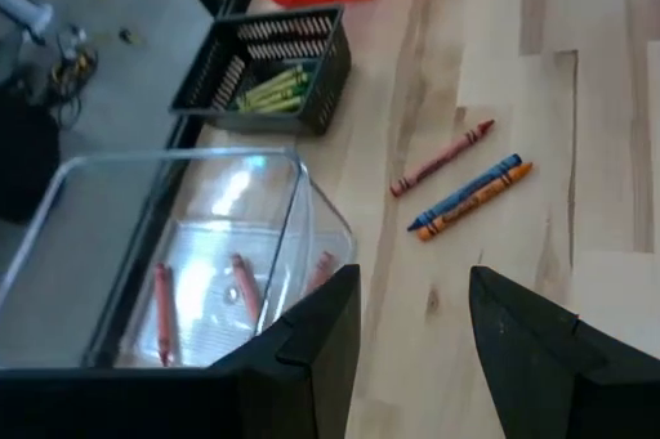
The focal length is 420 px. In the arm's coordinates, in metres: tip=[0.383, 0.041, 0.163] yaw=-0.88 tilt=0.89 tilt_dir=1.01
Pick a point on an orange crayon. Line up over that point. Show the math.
Orange crayon: at (482, 196)
Going straight down, the gripper lands at: (500, 364)
Offset right in the picture ≈ 0.003 m
Offset up in the picture ≈ 0.108 m
Picture right, in the arm's axes = (cos(yaw), sin(yaw)) = (cos(-0.88), sin(-0.88)) = (0.637, -0.771)
Picture up, in the arm's axes = (-sin(yaw), cos(yaw)) = (0.771, 0.637)
Move = offset right * picture right + offset up * picture up = 0.003 * (0.637, -0.771) + 0.108 * (0.771, 0.637) = (0.085, 0.066) m
New position = tip + move = (0.383, 0.041) + (0.085, 0.066) = (0.468, 0.107) m
Distance to move = sqrt(0.085^2 + 0.066^2) = 0.108 m
Lined up already (within 0.02 m)? 0.108 >= 0.02, so no
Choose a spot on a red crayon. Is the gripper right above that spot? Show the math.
Red crayon: at (473, 135)
Going straight down, the gripper lands at: (500, 364)
Offset right in the picture ≈ 0.003 m
Offset up in the picture ≈ 0.157 m
Picture right, in the arm's axes = (cos(yaw), sin(yaw)) = (cos(-0.88), sin(-0.88)) = (0.637, -0.771)
Picture up, in the arm's axes = (-sin(yaw), cos(yaw)) = (0.771, 0.637)
Move = offset right * picture right + offset up * picture up = 0.003 * (0.637, -0.771) + 0.157 * (0.771, 0.637) = (0.123, 0.098) m
New position = tip + move = (0.383, 0.041) + (0.123, 0.098) = (0.506, 0.139) m
Distance to move = sqrt(0.123^2 + 0.098^2) = 0.157 m
Lined up (within 0.02 m)? 0.157 >= 0.02, so no
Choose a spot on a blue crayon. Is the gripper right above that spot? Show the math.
Blue crayon: at (445, 206)
Going straight down, the gripper lands at: (500, 364)
Offset right in the picture ≈ -0.023 m
Offset up in the picture ≈ 0.104 m
Picture right, in the arm's axes = (cos(yaw), sin(yaw)) = (cos(-0.88), sin(-0.88)) = (0.637, -0.771)
Picture up, in the arm's axes = (-sin(yaw), cos(yaw)) = (0.771, 0.637)
Move = offset right * picture right + offset up * picture up = -0.023 * (0.637, -0.771) + 0.104 * (0.771, 0.637) = (0.066, 0.084) m
New position = tip + move = (0.383, 0.041) + (0.066, 0.084) = (0.449, 0.125) m
Distance to move = sqrt(0.066^2 + 0.084^2) = 0.107 m
Lined up (within 0.02 m)? 0.107 >= 0.02, so no
